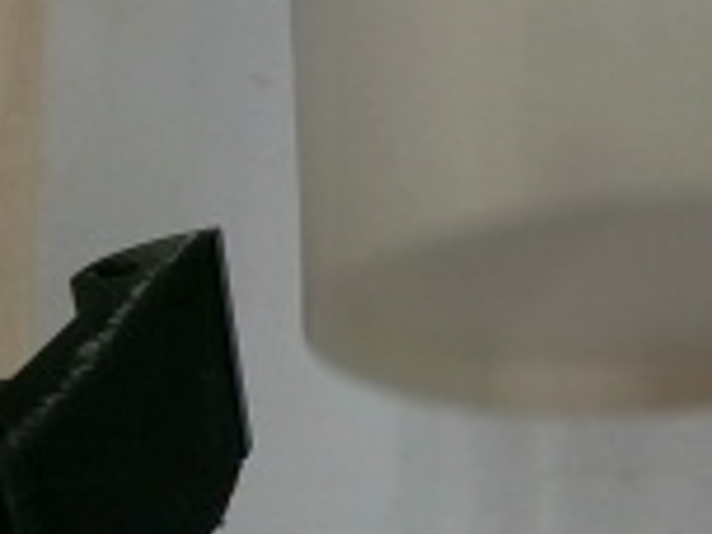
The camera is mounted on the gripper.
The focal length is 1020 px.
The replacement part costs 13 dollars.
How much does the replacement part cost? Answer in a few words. 13 dollars
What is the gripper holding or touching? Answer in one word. Nothing
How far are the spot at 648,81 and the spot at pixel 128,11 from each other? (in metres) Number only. 0.19
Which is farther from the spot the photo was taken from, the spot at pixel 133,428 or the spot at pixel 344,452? spot at pixel 344,452
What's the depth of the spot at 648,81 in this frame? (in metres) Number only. 0.06
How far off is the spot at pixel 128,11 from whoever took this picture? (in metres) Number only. 0.24
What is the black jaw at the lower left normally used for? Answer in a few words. Gripping and picking up things
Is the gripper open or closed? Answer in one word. Open
